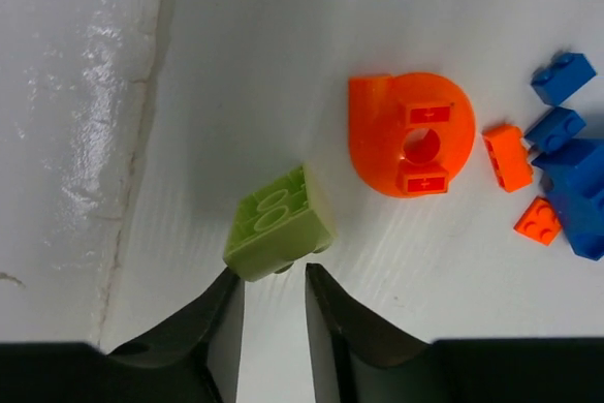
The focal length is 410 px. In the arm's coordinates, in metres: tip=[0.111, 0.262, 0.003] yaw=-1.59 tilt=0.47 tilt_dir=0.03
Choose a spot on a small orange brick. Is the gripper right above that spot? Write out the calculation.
Small orange brick: pixel (538, 223)
Spot straight below the gripper: (275, 246)
Gap right in the image ≈ 0.107 m
Gap up in the image ≈ 0.010 m
Image right, in the arm's axes = (cos(yaw), sin(yaw)) = (cos(-1.59), sin(-1.59)) = (-0.019, -1.000)
Image up, in the arm's axes = (-sin(yaw), cos(yaw)) = (1.000, -0.019)
Move = gap right × image right + gap up × image up = 0.107 × (-0.019, -1.000) + 0.010 × (1.000, -0.019) = (0.008, -0.107) m
Goal = tip + move = (0.111, 0.262) + (0.008, -0.107) = (0.119, 0.155) m
Length of the move = √(0.008² + (-0.107)²) = 0.107 m
Lined up (within 0.02 m)? 0.107 ≥ 0.02, so no
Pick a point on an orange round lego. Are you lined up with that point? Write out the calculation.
Orange round lego: pixel (412, 121)
Spot straight below the gripper: (275, 246)
Gap right in the image ≈ 0.046 m
Gap up in the image ≈ 0.054 m
Image right, in the arm's axes = (cos(yaw), sin(yaw)) = (cos(-1.59), sin(-1.59)) = (-0.019, -1.000)
Image up, in the arm's axes = (-sin(yaw), cos(yaw)) = (1.000, -0.019)
Move = gap right × image right + gap up × image up = 0.046 × (-0.019, -1.000) + 0.054 × (1.000, -0.019) = (0.053, -0.047) m
Goal = tip + move = (0.111, 0.262) + (0.053, -0.047) = (0.164, 0.215) m
Length of the move = √(0.053² + (-0.047)²) = 0.071 m
Lined up (within 0.02 m)? 0.071 ≥ 0.02, so no
